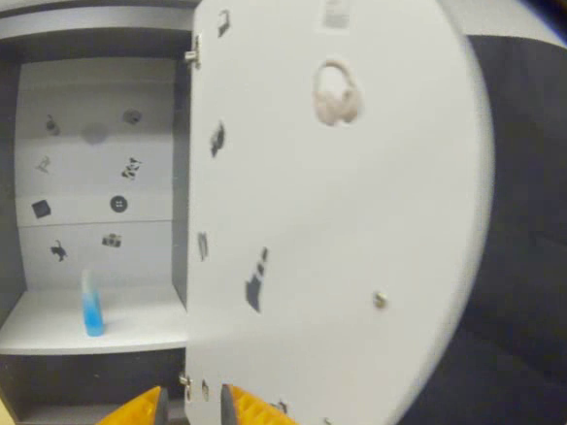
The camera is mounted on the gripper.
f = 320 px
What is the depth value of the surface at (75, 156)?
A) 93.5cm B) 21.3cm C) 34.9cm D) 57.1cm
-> D
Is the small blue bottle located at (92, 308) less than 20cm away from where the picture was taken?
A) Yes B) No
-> B
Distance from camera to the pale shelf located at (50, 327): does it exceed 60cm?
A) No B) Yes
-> A
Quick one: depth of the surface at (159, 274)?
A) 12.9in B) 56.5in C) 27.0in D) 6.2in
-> C
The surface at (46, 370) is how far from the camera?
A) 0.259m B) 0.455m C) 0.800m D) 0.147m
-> B
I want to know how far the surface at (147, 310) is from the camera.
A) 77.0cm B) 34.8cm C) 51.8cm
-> C
